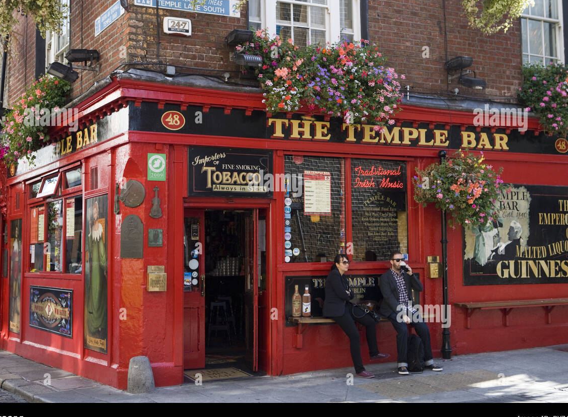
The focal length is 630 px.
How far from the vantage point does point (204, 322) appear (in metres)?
9.61

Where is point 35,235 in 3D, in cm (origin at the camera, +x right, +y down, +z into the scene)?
(-479, 53, 1214)

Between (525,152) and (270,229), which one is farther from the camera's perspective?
(525,152)

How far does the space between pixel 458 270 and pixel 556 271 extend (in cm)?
221

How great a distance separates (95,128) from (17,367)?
4.49 m

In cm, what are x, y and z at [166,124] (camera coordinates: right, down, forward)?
(-163, -116, 876)

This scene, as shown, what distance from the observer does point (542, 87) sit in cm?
1133

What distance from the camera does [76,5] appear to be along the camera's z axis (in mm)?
10723

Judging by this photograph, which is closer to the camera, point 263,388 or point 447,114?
point 263,388

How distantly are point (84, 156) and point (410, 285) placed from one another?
217 inches

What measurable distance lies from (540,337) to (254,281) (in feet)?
17.8

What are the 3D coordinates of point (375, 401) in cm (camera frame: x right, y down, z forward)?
(110, 233, 766)

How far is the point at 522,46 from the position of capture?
38.8 feet

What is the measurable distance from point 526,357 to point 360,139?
4.48 metres

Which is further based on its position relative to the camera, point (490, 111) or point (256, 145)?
point (490, 111)

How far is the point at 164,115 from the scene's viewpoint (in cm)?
876

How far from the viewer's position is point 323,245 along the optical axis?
387 inches

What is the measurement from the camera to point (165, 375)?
8530mm

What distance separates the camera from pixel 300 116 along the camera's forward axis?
9650 mm

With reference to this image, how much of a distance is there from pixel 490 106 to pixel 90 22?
22.7 feet

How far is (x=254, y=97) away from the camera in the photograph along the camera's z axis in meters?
9.24
